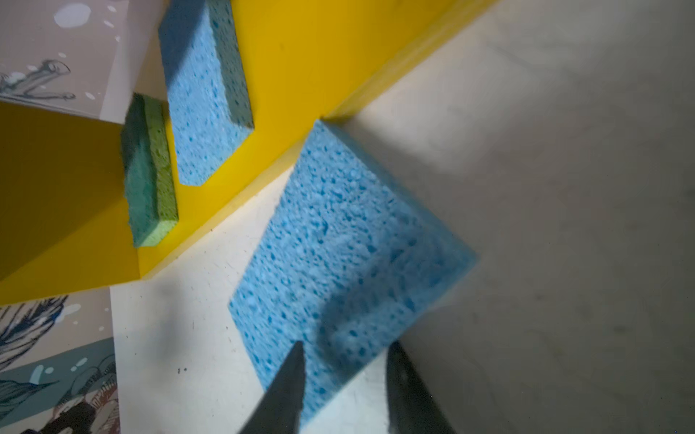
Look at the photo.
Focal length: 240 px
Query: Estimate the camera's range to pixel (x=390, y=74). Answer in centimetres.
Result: 8.7 cm
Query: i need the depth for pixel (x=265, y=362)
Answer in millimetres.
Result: 127 mm
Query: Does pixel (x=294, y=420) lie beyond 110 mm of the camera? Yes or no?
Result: no
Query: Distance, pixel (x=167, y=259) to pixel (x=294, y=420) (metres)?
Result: 0.232 m
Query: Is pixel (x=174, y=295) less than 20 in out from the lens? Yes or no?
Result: yes
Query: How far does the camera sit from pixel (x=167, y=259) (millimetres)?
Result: 243 mm
